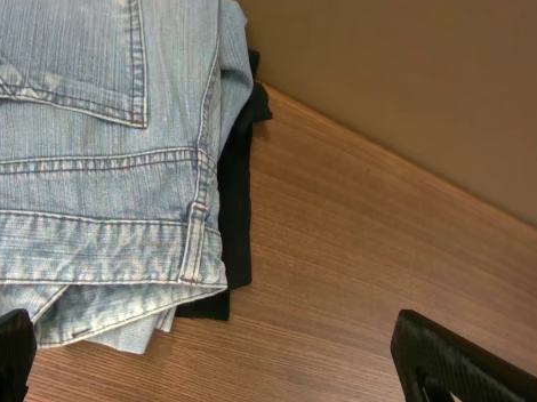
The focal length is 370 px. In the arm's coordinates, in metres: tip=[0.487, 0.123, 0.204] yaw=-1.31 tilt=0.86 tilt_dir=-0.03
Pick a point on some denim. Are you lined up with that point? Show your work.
Denim: pixel (74, 89)
Spot straight below the gripper: (130, 331)
Error right in the picture ≈ -0.055 m
Error up in the picture ≈ 0.142 m
Picture right, in the arm's axes = (cos(yaw), sin(yaw)) = (cos(-1.31), sin(-1.31)) = (0.258, -0.966)
Picture up, in the arm's axes = (-sin(yaw), cos(yaw)) = (0.966, 0.258)
Move = error right × picture right + error up × picture up = -0.055 × (0.258, -0.966) + 0.142 × (0.966, 0.258) = (0.123, 0.090) m
Goal = tip + move = (0.487, 0.123) + (0.123, 0.090) = (0.610, 0.213) m
Distance to move = √(0.123² + 0.090²) = 0.152 m
Lined up (within 0.02 m)? 0.152 ≥ 0.02, so no
